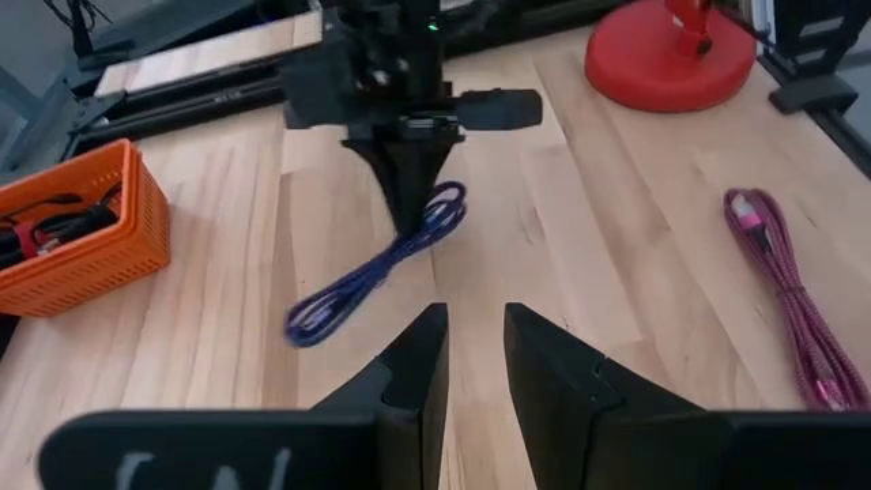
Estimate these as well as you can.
Measured along the approach axis, the fingertips are short of the orange bin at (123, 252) by 9.7 inches.
The lateral correction needed for the orange bin is to the left.
